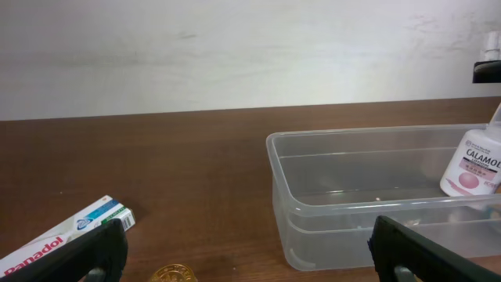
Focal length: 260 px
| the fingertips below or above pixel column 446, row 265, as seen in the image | above |
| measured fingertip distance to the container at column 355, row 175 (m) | 0.290 |
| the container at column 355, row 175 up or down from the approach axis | down |
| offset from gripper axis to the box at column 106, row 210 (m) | left 0.172, down 0.134 |
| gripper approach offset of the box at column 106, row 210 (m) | 0.163 |
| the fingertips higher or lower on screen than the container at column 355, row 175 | lower |
